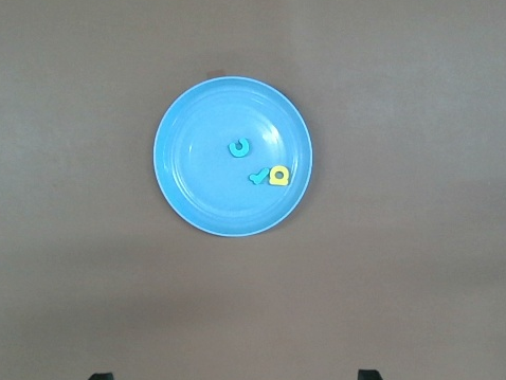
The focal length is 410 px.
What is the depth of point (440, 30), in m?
0.513
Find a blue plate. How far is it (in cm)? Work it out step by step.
Position in the image: (205, 183)
Opposite edges: (232, 77), (232, 236)
Apparent span = 236 - 77 = 159 px
Physical span ≈ 19.7 cm
Depth = focal length · physical span / apparent span = 410 · 19.7 / 159 = 50.8 cm
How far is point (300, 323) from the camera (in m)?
0.572
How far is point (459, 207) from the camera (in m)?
0.550
